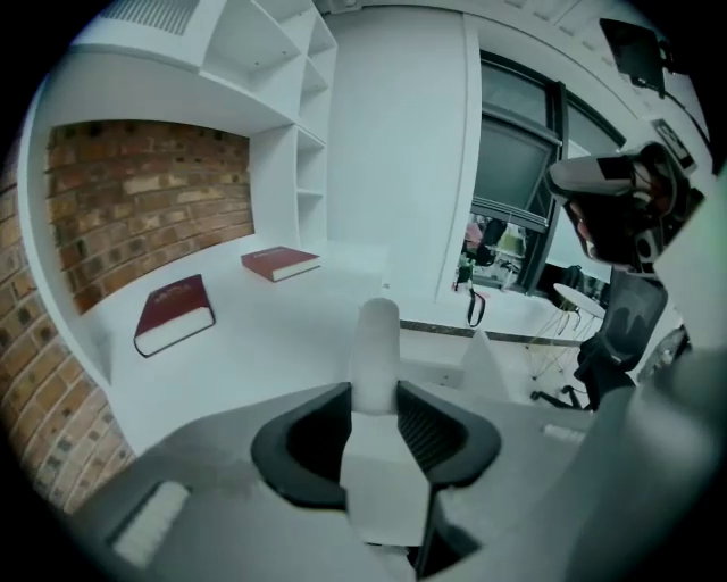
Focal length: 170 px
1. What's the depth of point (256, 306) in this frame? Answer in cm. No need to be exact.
32
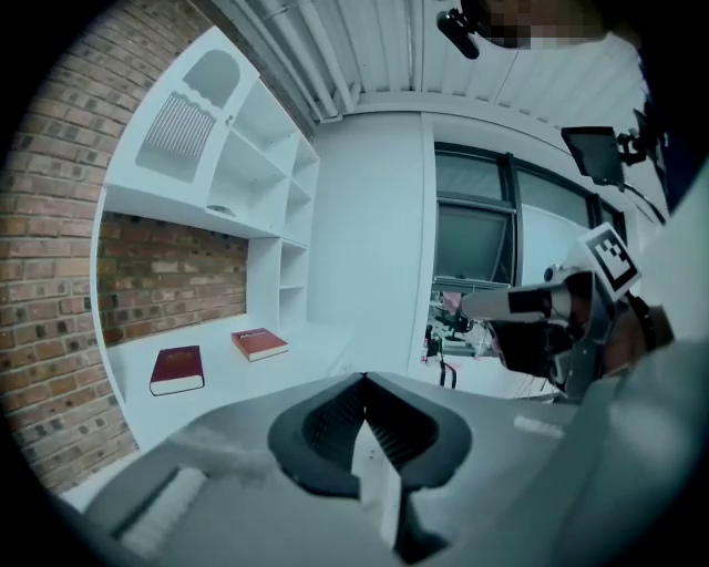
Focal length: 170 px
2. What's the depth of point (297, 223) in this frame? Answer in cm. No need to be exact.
101
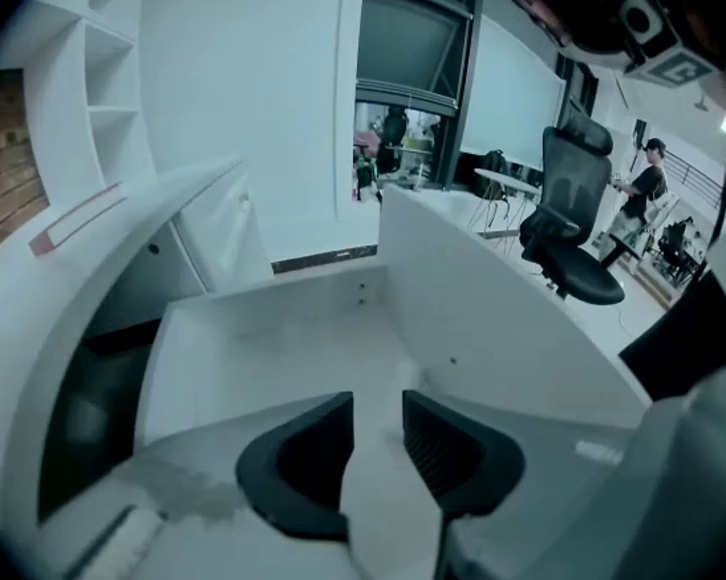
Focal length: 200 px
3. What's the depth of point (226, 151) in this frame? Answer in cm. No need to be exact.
71
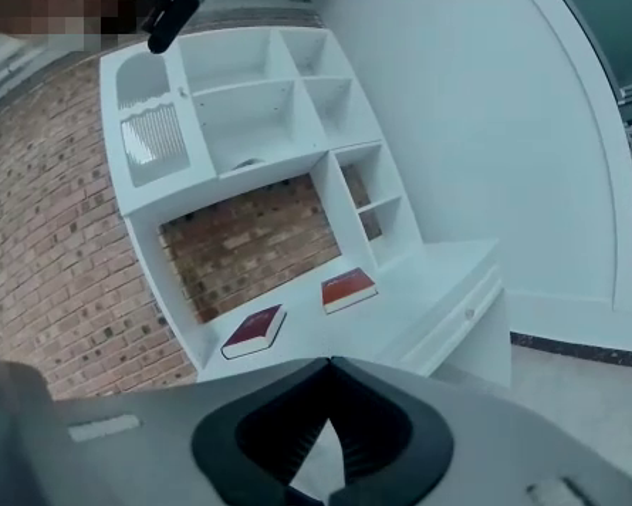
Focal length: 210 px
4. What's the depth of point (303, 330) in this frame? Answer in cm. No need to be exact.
59
